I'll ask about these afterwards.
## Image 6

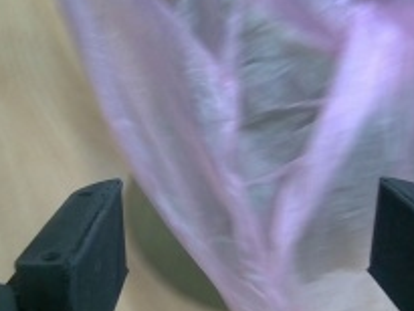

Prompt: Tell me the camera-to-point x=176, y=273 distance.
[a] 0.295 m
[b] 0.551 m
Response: [a]

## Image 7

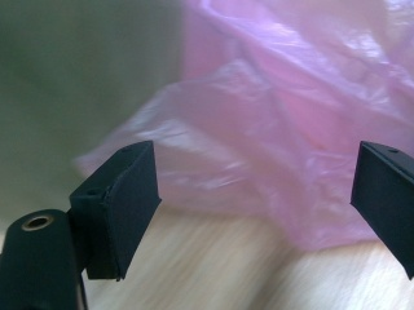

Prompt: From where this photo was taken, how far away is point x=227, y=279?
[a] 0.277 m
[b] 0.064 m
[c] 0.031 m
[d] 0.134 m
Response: [d]

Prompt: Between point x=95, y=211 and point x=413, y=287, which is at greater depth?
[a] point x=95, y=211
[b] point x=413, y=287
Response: [b]

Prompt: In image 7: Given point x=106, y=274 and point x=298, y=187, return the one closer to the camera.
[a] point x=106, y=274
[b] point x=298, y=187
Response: [a]

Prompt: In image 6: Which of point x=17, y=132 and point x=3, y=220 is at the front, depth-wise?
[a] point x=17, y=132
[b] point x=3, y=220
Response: [b]

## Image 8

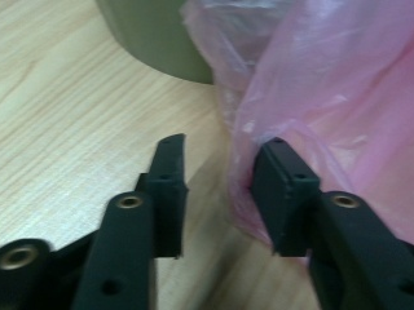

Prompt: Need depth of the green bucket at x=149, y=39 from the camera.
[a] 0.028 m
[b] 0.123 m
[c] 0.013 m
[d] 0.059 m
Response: [b]

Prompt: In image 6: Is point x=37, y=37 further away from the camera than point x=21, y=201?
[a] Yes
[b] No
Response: [a]

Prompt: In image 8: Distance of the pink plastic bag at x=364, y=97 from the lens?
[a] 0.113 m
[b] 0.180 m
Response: [a]

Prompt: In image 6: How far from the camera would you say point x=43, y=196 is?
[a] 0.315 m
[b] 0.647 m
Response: [a]

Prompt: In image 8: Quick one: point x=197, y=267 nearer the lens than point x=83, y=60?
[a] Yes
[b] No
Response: [a]

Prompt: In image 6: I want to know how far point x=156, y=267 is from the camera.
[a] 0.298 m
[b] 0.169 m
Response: [a]

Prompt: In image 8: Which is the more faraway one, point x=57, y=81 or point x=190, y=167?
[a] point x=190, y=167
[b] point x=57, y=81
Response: [b]

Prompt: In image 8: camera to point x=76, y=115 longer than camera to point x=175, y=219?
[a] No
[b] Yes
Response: [b]

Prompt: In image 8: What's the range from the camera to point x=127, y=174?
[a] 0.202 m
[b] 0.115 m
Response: [b]

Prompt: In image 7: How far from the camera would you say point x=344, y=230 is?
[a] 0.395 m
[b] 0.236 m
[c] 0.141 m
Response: [c]

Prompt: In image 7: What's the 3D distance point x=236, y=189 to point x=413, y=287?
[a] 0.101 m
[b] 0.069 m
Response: [a]

